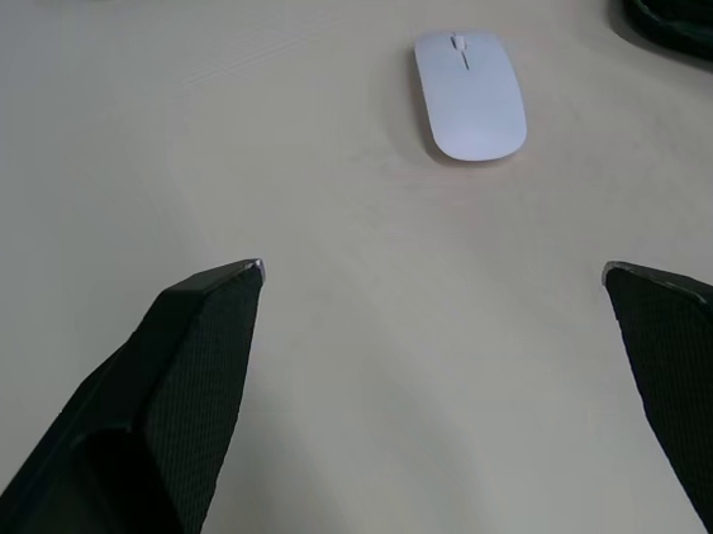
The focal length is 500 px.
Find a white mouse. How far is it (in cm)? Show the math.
Pixel: (475, 104)
Opposite edges: (427, 104), (517, 84)
Span in the image = √((517 − 427)² + (104 − 84)²) = 92 px
Physical span ≈ 5.5 cm
Distance from the camera = focal length × physical span / span in the image = 500 × 5.5 / 92 = 29.9 cm
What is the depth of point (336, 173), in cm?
26.8
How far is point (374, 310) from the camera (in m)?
0.221
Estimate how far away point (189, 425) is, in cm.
6.5
